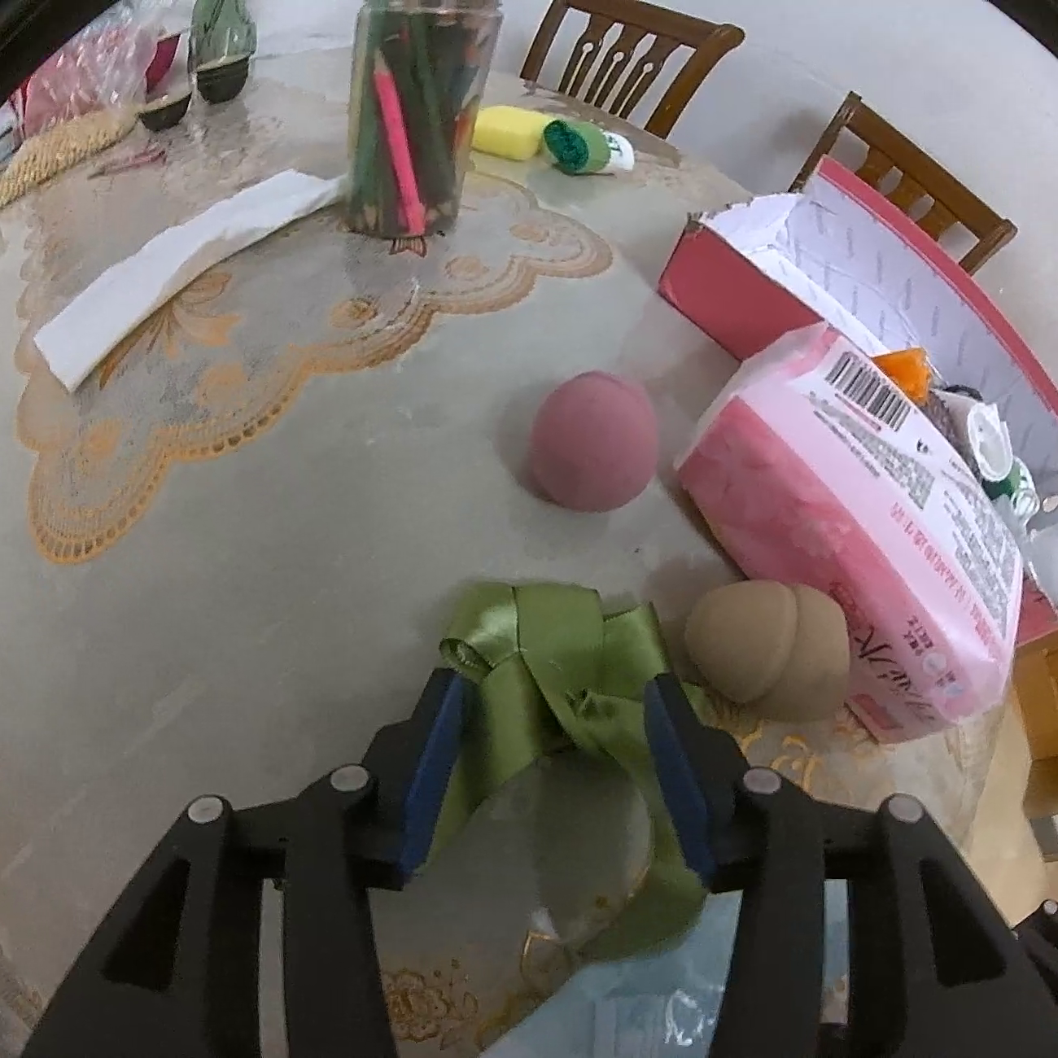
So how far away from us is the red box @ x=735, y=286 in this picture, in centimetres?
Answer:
19 cm or so.
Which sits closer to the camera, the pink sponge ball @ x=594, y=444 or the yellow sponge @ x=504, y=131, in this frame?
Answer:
That would be the pink sponge ball.
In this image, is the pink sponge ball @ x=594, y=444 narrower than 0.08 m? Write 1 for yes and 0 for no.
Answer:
1
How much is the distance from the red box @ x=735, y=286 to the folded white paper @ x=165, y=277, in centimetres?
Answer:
The distance is about 25 cm.
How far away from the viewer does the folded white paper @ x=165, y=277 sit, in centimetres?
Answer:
It's 14 cm away.
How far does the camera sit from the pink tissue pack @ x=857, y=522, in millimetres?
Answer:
The camera is 121 mm from the pink tissue pack @ x=857, y=522.
